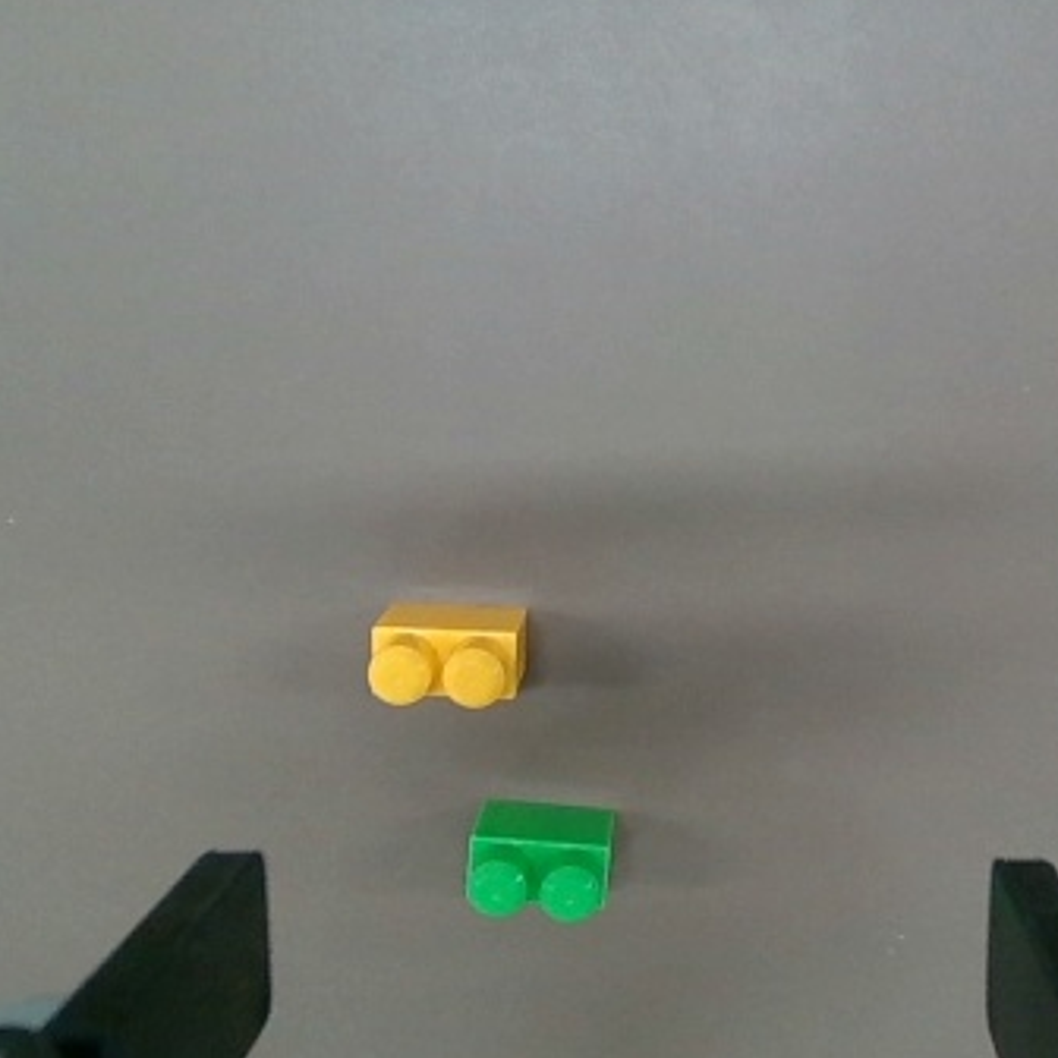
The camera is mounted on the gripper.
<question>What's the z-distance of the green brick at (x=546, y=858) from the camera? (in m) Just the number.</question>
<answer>0.54</answer>
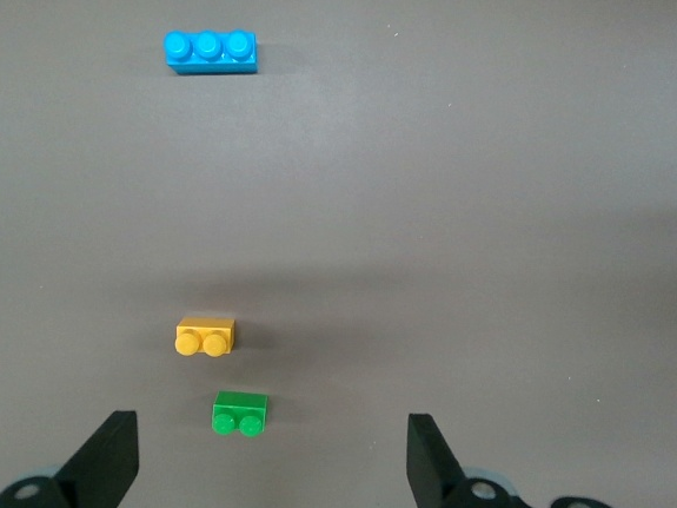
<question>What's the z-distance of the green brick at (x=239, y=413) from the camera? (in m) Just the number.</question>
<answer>0.54</answer>
